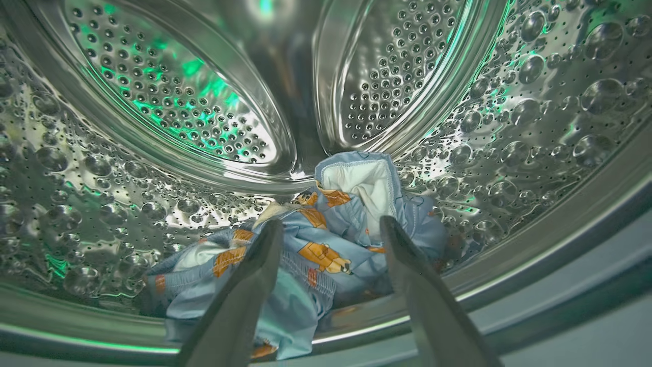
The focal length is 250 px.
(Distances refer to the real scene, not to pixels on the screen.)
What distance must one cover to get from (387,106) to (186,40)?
0.844 ft

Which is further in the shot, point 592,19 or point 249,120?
point 249,120

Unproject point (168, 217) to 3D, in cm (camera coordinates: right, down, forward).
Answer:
(-18.9, 2.8, 29.7)

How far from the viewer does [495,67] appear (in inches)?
10.44

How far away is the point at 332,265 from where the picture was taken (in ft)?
0.62

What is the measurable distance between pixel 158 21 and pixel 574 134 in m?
0.40

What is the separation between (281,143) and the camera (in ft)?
1.22

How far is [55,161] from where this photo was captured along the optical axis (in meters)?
0.23

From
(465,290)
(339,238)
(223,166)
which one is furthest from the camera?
(223,166)

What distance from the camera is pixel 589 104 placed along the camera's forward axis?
179 mm

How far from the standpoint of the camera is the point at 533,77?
22.3 cm

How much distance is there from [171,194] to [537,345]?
0.37 meters

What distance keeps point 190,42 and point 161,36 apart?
0.112ft

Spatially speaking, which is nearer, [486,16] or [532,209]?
[532,209]

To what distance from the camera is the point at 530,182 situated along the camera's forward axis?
0.21 metres

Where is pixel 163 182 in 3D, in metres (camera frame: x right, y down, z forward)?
(-0.214, -0.016, 0.326)

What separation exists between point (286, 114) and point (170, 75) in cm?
14.5

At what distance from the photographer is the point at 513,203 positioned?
0.21 meters

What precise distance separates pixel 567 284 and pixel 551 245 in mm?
19

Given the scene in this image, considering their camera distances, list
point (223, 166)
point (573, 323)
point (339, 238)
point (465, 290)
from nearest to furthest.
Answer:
point (573, 323) < point (465, 290) < point (339, 238) < point (223, 166)

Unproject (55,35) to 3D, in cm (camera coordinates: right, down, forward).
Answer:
(-28.7, -17.0, 24.3)

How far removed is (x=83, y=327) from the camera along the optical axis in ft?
0.41

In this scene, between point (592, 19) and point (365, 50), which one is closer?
point (592, 19)
